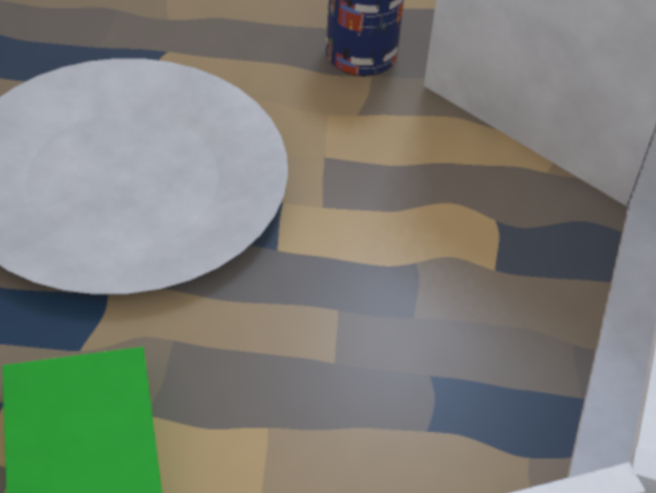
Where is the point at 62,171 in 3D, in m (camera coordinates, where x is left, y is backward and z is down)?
(0.215, -0.939, -0.060)

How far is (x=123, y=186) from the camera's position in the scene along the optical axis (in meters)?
0.93

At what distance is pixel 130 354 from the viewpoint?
0.79 meters

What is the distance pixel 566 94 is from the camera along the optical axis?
0.93m

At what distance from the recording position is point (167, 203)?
0.92m

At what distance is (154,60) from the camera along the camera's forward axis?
1017 millimetres

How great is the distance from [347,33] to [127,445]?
1.430 ft

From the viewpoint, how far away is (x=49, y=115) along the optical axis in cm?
97.5

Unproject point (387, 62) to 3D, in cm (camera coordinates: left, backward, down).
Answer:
(-5.4, -103.8, -16.5)

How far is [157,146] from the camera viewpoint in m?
0.96

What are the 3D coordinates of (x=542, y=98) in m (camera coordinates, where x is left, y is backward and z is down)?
(-0.177, -0.945, -0.122)

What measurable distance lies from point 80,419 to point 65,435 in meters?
0.01

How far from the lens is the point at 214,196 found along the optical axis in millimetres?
929

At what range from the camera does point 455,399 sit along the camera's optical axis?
81.4cm
